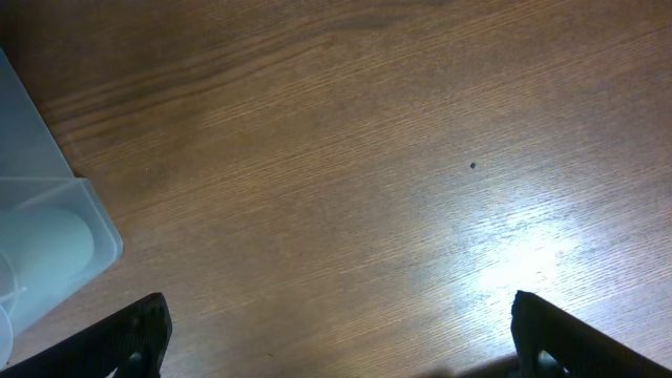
Question: What is the fingertip distance to the container at (59, 235) (meters)? No need to be exact. Just the number.
Answer: 0.28

